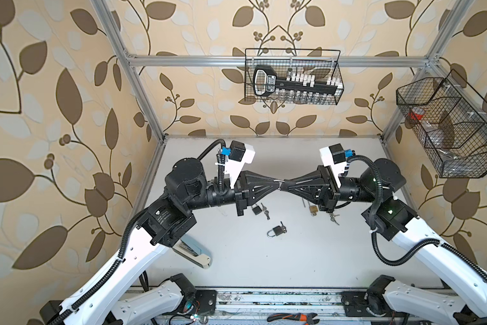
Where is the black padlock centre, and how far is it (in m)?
(279, 229), 0.906 m
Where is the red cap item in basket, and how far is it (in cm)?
(417, 112), 88.4 cm
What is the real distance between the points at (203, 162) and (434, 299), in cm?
59.0
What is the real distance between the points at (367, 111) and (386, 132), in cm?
17.7
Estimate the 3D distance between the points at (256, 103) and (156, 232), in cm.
80.8
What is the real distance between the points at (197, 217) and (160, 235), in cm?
7.1
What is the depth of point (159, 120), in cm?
120.3
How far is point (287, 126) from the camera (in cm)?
122.3
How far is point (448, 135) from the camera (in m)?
0.809
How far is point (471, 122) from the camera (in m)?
0.723
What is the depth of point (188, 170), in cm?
43.4
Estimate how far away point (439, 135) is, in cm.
80.9
